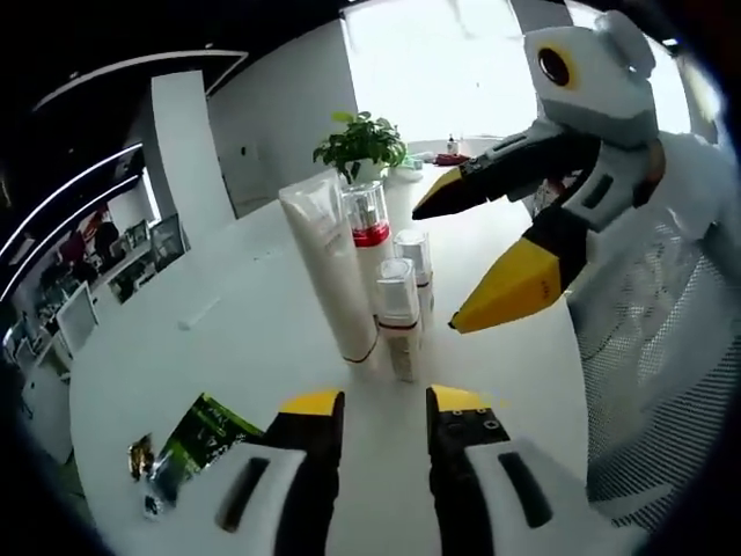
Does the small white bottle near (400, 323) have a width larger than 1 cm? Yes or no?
yes
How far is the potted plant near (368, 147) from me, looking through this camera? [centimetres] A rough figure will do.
86
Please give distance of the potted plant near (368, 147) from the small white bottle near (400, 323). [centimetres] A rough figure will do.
88
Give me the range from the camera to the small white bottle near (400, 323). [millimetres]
170
